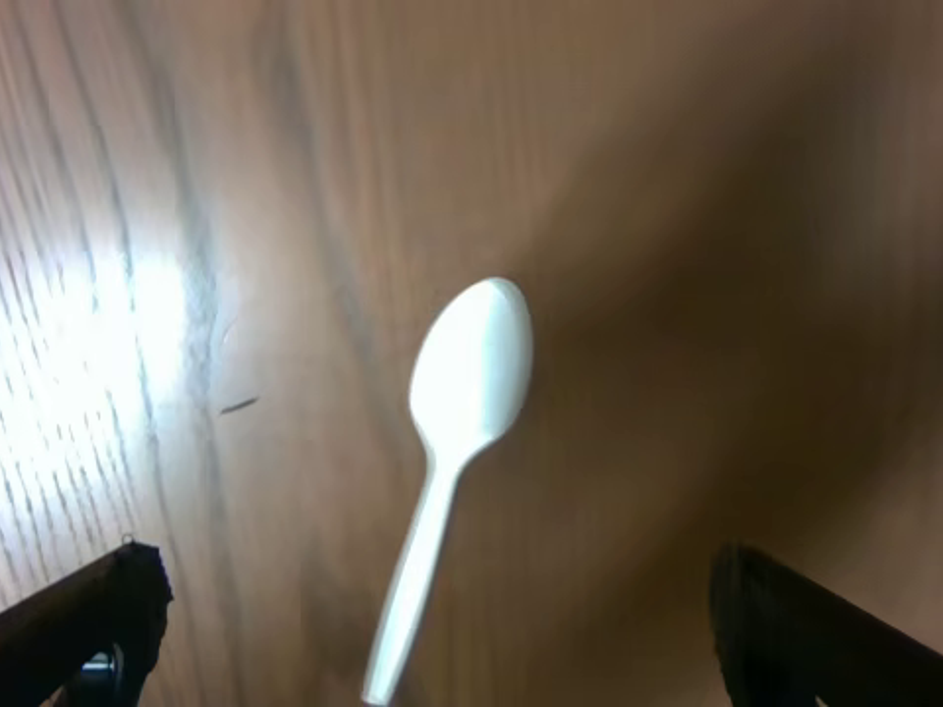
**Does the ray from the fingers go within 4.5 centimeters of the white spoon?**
Yep.

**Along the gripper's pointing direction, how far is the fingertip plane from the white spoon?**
Roughly 12.8 centimeters.

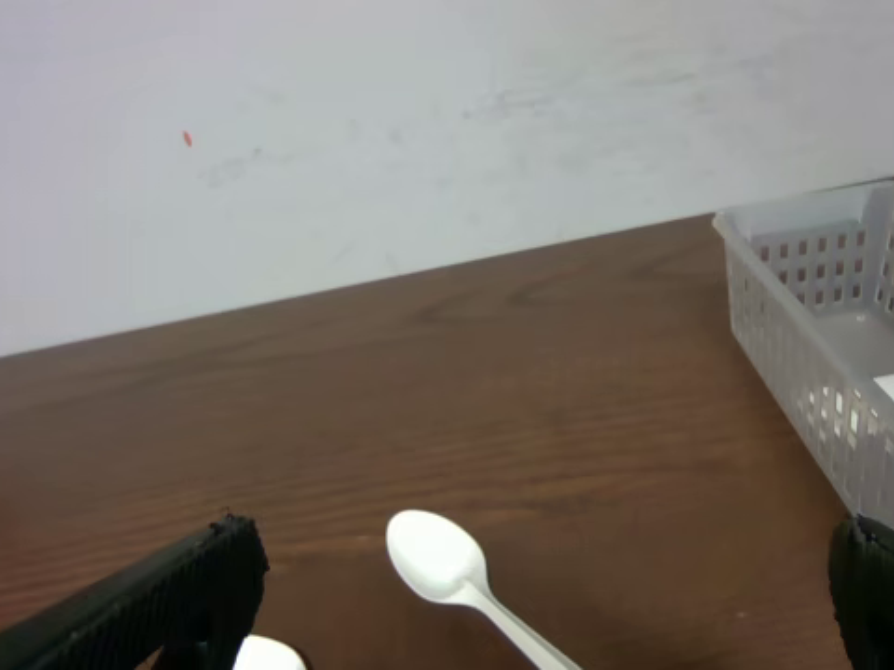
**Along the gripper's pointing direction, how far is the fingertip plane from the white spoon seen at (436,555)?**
Roughly 14.9 centimeters.

